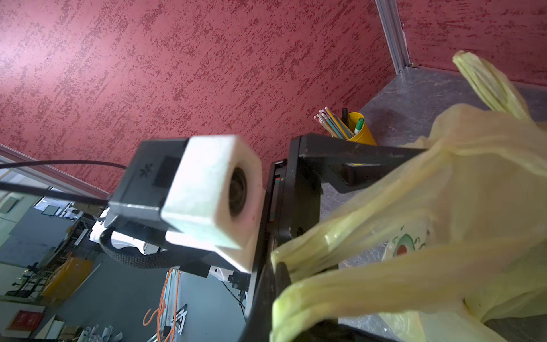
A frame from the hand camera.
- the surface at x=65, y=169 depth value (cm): 56.2
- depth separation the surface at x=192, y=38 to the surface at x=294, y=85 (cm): 13.7
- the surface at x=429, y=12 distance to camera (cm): 49.8
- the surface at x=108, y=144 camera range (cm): 55.9
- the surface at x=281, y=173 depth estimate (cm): 14.3
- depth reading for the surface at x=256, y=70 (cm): 57.0
